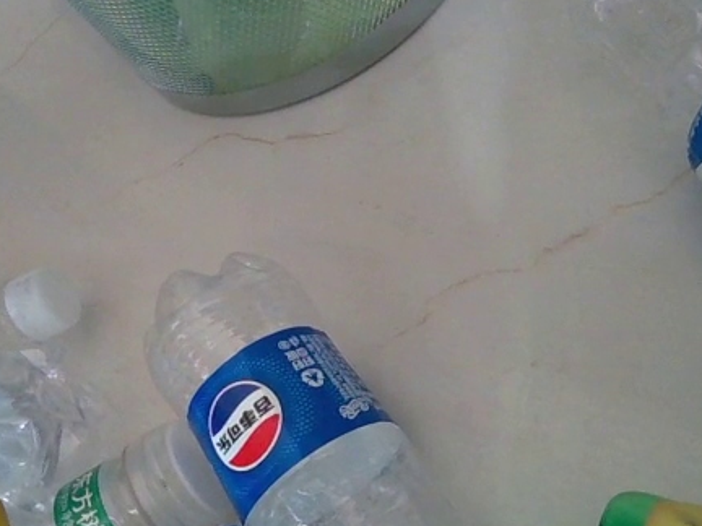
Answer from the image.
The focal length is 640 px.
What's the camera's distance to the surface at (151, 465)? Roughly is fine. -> ~20 centimetres
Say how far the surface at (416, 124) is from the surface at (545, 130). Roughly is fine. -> ~6 centimetres
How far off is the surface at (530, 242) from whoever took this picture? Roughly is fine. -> ~24 centimetres
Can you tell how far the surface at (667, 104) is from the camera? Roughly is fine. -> ~21 centimetres
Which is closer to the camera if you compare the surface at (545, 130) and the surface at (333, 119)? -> the surface at (545, 130)
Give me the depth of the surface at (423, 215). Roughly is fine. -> ~26 centimetres
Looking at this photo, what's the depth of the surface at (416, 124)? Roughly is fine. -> ~29 centimetres
